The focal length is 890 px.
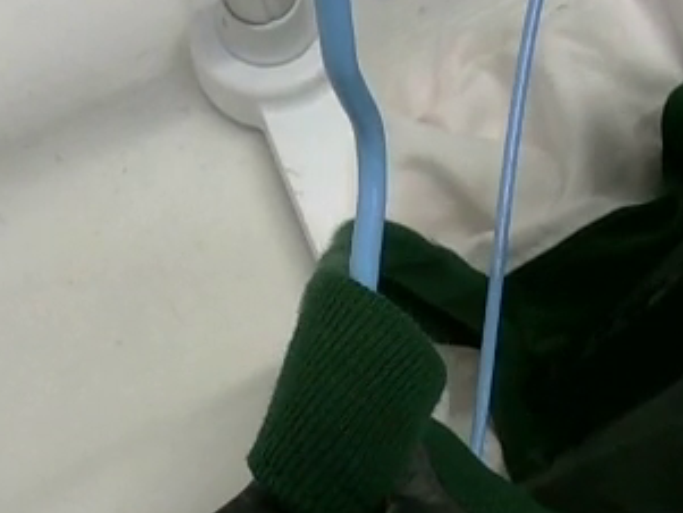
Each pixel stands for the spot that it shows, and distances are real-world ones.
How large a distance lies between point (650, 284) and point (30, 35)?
0.812 ft

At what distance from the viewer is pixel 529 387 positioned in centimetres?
25.8

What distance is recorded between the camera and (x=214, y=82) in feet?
1.00

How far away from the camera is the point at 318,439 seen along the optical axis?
0.335 ft

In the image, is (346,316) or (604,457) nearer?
(346,316)

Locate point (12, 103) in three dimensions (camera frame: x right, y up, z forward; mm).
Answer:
(-123, 57, 338)

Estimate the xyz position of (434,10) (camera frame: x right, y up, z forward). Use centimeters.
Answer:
(3.4, 9.0, 33.0)

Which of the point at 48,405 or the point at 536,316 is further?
the point at 48,405

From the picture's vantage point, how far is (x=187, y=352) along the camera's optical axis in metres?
0.31

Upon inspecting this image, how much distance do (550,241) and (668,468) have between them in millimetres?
113

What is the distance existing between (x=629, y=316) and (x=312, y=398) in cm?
14.7

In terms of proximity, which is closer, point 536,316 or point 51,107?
point 536,316

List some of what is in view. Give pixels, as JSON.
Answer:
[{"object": "pale-blue hanger", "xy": [366, 173]}, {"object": "dark green collar band", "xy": [343, 407]}]

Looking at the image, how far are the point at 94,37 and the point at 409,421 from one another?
0.899 ft

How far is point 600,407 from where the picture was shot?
24.3cm

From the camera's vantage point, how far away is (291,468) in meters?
0.10

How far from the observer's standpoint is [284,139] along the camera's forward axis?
0.997ft

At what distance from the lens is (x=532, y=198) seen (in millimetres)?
296
